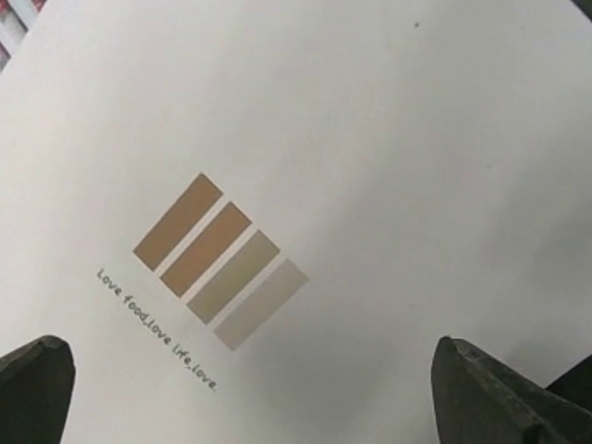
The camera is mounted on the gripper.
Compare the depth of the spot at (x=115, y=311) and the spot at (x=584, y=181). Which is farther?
spot at (x=115, y=311)
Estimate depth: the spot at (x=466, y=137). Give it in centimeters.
16.1
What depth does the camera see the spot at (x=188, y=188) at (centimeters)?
18.1
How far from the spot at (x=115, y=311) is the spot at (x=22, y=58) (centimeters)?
7.1
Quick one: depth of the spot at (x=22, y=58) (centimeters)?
18.3
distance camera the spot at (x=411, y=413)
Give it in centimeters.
18.3
